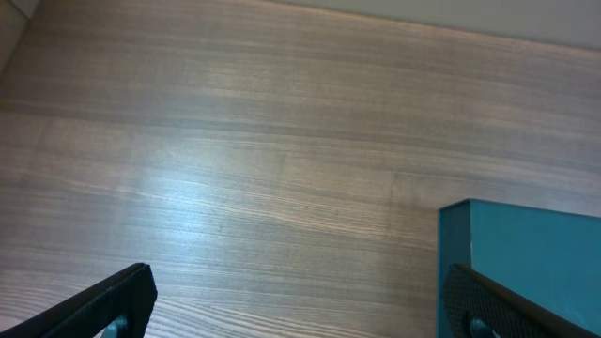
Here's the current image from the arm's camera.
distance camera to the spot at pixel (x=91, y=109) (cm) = 46.9
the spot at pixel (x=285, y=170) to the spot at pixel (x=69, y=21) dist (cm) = 45.5
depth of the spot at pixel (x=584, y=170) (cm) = 46.2
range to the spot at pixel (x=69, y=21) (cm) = 51.5
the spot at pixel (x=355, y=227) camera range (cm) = 42.9
